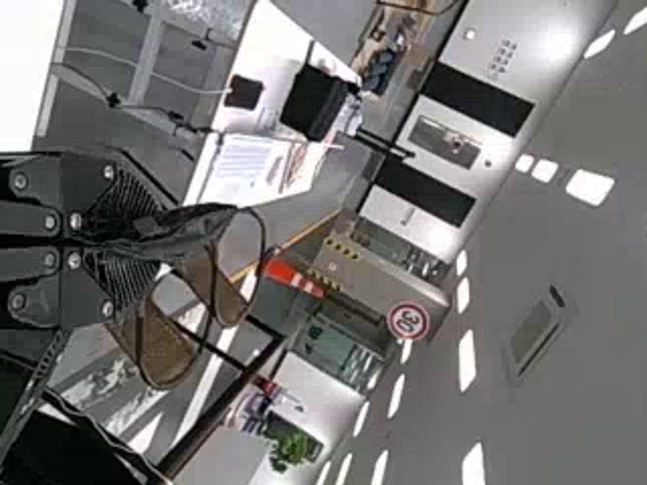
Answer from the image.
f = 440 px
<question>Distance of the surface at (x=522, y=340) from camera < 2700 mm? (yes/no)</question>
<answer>No</answer>
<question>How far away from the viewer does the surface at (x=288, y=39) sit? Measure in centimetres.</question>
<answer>119.9 cm</answer>
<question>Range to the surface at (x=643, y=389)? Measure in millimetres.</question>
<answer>2402 mm</answer>
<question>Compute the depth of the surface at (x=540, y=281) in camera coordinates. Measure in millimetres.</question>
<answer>4583 mm</answer>
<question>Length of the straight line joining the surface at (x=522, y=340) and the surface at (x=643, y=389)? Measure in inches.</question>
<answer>71.3 in</answer>
